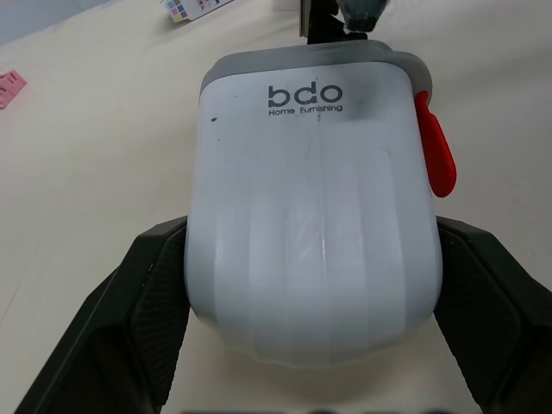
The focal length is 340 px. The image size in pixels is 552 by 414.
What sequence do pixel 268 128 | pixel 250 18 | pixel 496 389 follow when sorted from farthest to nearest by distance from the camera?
pixel 250 18 > pixel 268 128 > pixel 496 389

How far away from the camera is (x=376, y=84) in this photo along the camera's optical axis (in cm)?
9.0

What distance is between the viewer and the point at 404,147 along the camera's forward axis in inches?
3.27

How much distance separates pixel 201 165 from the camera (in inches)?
3.55

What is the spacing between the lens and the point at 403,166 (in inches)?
3.17

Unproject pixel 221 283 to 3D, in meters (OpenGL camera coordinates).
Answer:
(-0.012, -0.016, -0.073)

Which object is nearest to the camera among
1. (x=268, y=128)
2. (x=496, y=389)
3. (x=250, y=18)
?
(x=496, y=389)

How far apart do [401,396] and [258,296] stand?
51mm

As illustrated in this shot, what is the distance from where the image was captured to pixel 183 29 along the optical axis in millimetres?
357

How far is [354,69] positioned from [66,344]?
0.09 meters

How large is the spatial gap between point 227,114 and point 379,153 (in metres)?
0.04

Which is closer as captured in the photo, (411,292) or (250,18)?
(411,292)

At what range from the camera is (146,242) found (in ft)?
0.25

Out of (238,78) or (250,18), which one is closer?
(238,78)

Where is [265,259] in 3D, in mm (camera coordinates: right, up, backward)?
(-3, -11, -73)

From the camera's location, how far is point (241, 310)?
0.07 metres

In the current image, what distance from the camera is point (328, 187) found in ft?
0.26

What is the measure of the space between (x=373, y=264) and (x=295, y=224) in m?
0.02

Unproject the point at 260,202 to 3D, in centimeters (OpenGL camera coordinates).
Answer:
(-0.4, 0.1, -7.9)

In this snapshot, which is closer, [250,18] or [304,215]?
[304,215]

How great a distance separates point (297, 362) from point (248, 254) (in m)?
0.03

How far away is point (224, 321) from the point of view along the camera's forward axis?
0.242ft
